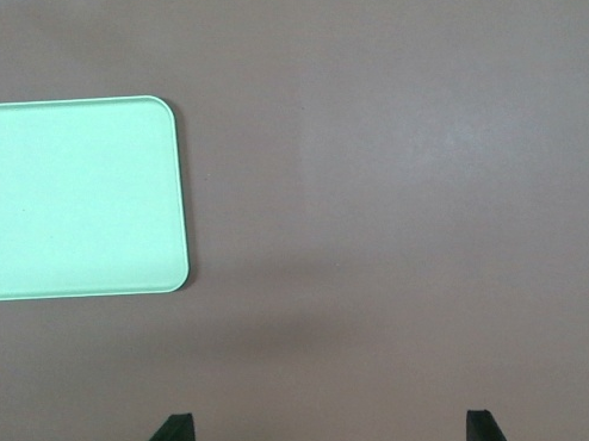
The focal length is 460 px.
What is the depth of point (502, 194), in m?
0.625
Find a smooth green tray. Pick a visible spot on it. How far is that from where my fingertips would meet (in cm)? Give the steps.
Where the fingertips would meet: pixel (331, 419), depth ≈ 16.4 cm
Smooth green tray: pixel (81, 213), depth ≈ 63.1 cm
Ahead = object depth - fingertip depth = 63.1 - 16.4 = 46.7 cm
Right of the fingertips ≈ -37.6 cm
Down from the fingertips ≈ -11.1 cm
Total distance = sqrt(ahead^2 + right^2 + down^2) = sqrt(46.7^2 + (-37.6)^2 + (-11.1)^2) = 61.0 cm
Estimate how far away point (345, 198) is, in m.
0.628
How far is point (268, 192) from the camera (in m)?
0.628
